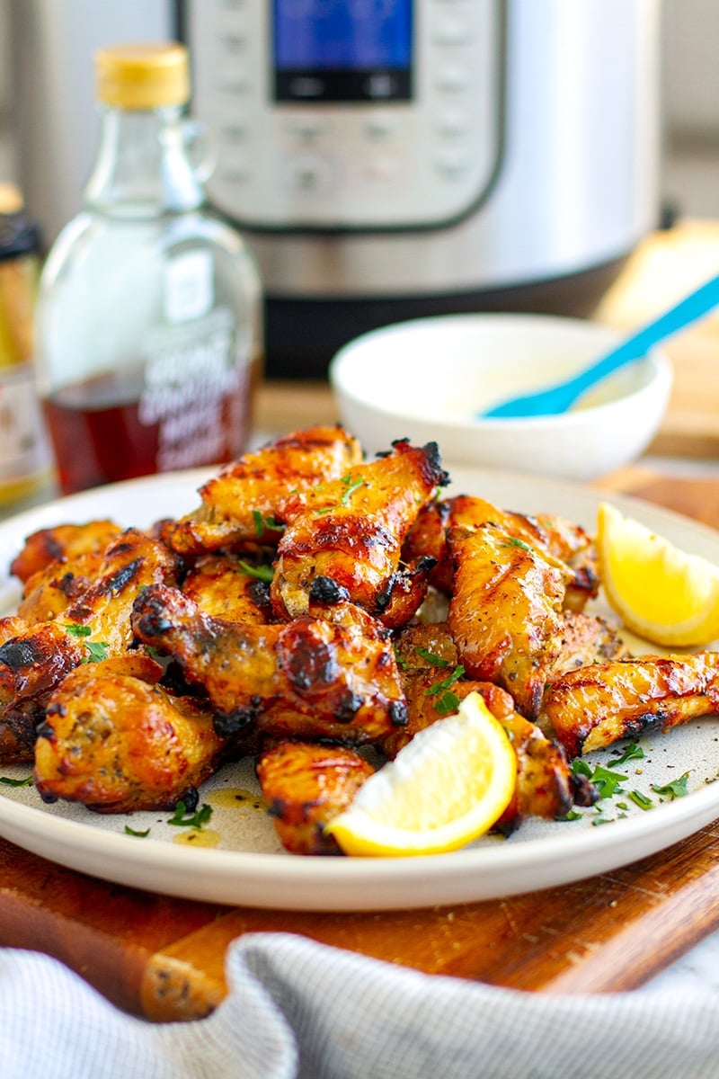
Input: width check, the glass jar in background located at 146,293 vs 40 millimeters: is it wider
a. Yes
b. No
Output: a
Input: What's the minimum gripper opening that fits around the lemon wedge located at 433,789?
a. 65 millimeters
b. 33 millimeters
Output: b
Input: Tell me how long the grilled chicken wing located at 279,670 is, end to end.
a. 86 millimeters
b. 50 millimeters
c. 28 millimeters
Output: a
Input: In three-dimensional space, how far apart are the glass jar in background located at 146,293 and the lemon wedge located at 433,789?
a. 354 millimeters
b. 503 millimeters
c. 250 millimeters
Output: a
Input: How long is it, the glass jar in background located at 146,293?
a. 182 millimeters
b. 113 millimeters
Output: a
Input: how long is the jar lid located at 142,75 actually, not in the image
a. 68 millimeters
b. 38 millimeters
Output: b
